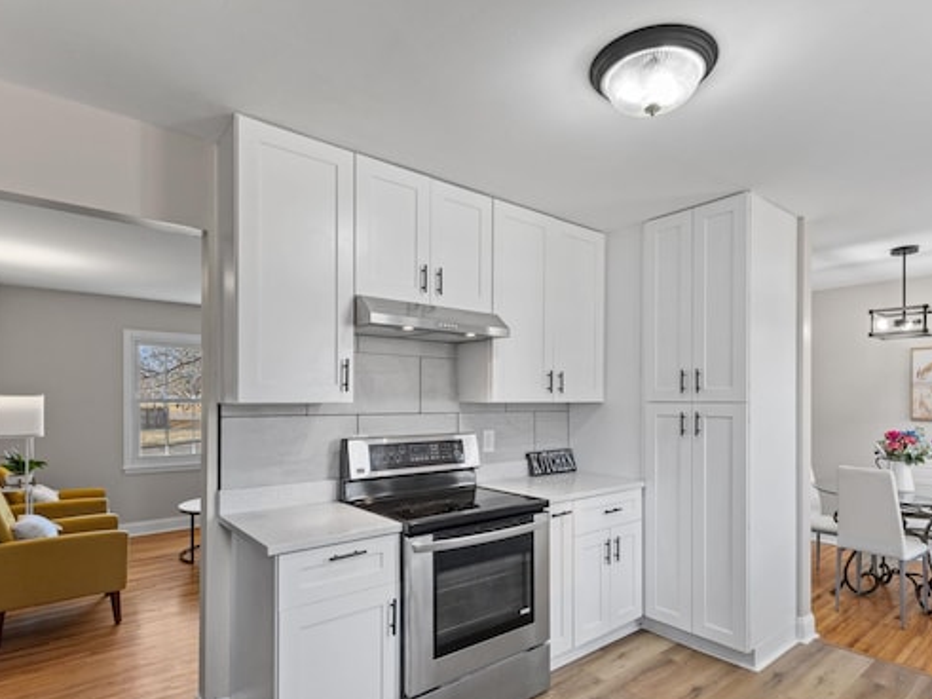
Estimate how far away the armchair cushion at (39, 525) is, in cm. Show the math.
Edge pixels: (12, 529), (60, 527)
Physical span ~ 29.1 cm
Apparent span = sqrt((60 - 12)**2 + (529 - 527)**2) = 48 px
Focal length ~ 560 px
Depth = focal length * physical span / apparent span = 560 * 29.1 / 48 = 339.5 cm
